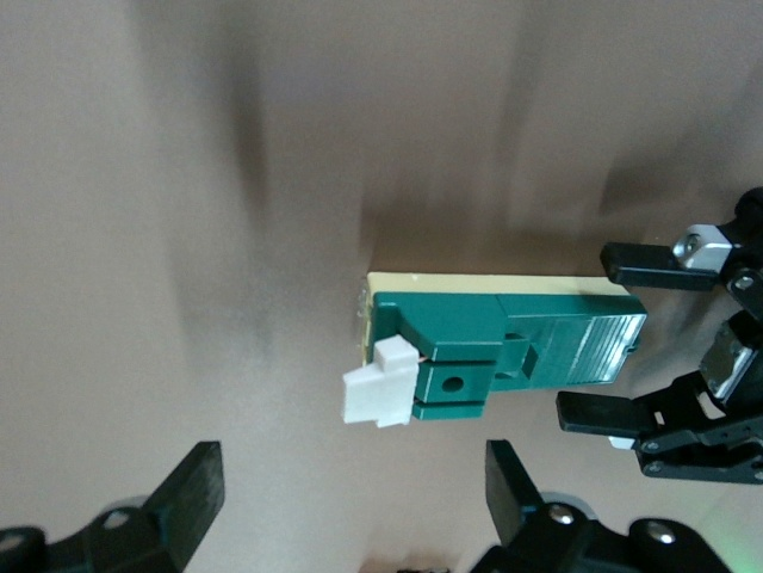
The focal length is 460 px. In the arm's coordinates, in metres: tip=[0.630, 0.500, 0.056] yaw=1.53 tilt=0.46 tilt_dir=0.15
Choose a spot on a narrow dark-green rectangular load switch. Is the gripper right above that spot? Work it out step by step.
Narrow dark-green rectangular load switch: pixel (491, 333)
Where the gripper would land: (347, 344)
Error right in the picture ≈ 0.055 m
Error up in the picture ≈ 0.030 m
Picture right, in the arm's axes = (cos(yaw), sin(yaw)) = (cos(1.53), sin(1.53)) = (0.041, 0.999)
Picture up, in the arm's axes = (-sin(yaw), cos(yaw)) = (-0.999, 0.041)
Move = error right × picture right + error up × picture up = 0.055 × (0.041, 0.999) + 0.030 × (-0.999, 0.041) = (-0.028, 0.056) m
Goal = tip + move = (0.630, 0.500) + (-0.028, 0.056) = (0.602, 0.556) m
Length of the move = √((-0.028)² + 0.056²) = 0.063 m
Lined up (within 0.02 m)? 0.063 ≥ 0.02, so no
